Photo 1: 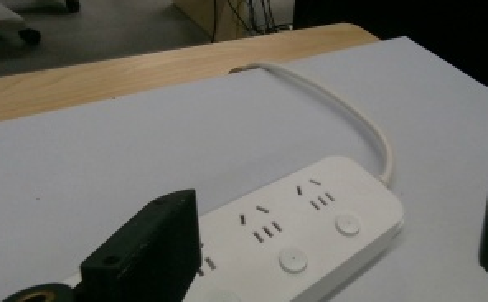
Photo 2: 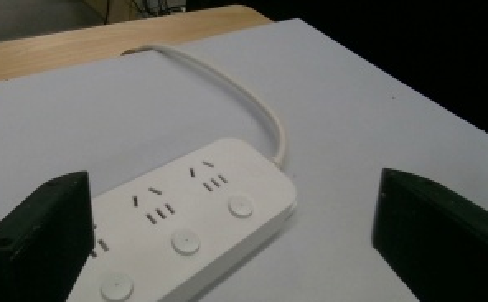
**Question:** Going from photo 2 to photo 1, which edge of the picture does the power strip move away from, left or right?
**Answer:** left

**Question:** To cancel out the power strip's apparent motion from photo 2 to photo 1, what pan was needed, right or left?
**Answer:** right

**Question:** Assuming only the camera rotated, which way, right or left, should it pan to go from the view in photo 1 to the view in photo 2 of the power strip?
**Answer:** right

